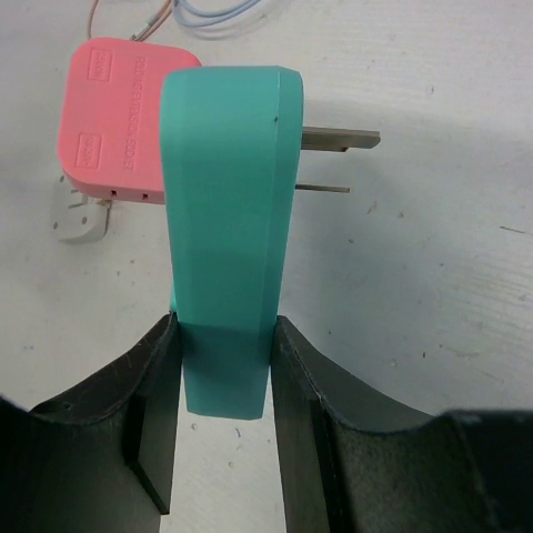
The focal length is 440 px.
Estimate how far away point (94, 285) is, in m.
0.330
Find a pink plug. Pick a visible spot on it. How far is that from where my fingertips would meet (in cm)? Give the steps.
Where the fingertips would meet: pixel (226, 326), depth ~ 14.9 cm
Pink plug: pixel (117, 122), depth ~ 16.5 cm
Forward = object depth - fingertip depth = 16.5 - 14.9 = 1.6 cm
Right of the fingertips ~ -4.2 cm
Down from the fingertips ~ -7.5 cm
Total distance = sqrt(forward**2 + right**2 + down**2) = sqrt(1.6**2 + (-4.2)**2 + (-7.5)**2) = 8.7 cm
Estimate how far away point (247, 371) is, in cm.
14.5
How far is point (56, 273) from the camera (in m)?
0.359
